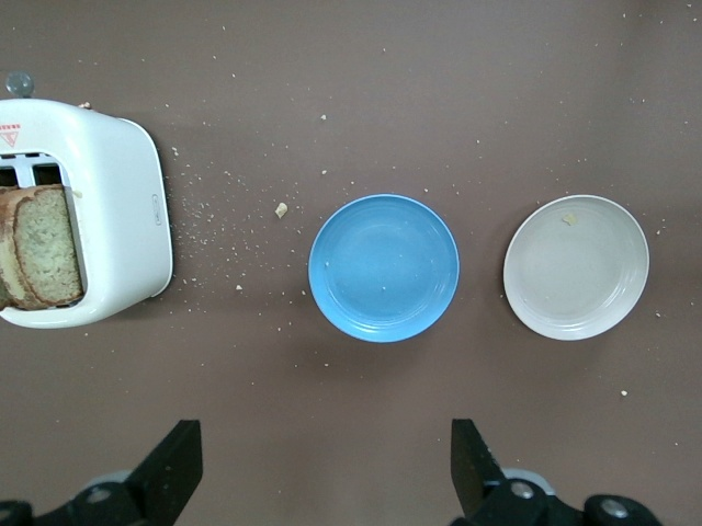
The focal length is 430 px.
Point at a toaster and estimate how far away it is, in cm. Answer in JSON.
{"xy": [101, 156], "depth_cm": 41.5}
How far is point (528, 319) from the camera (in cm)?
57.7
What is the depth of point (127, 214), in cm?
45.1
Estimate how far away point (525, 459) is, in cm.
63.6
